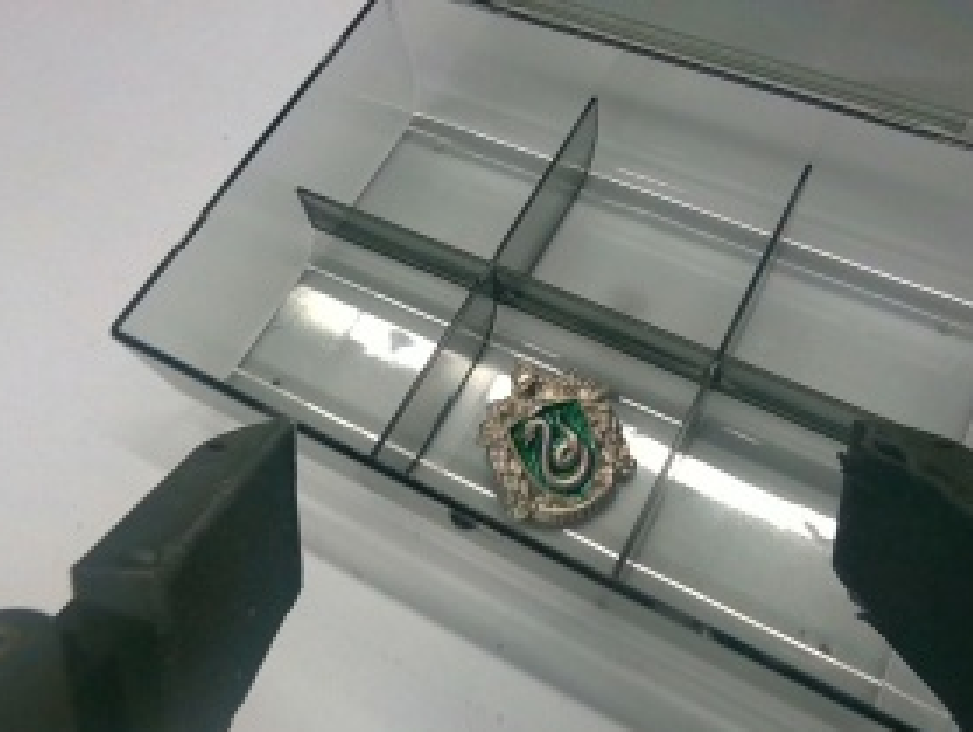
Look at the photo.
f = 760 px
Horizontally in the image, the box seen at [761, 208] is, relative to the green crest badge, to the right.
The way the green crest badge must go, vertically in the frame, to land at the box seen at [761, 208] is up.
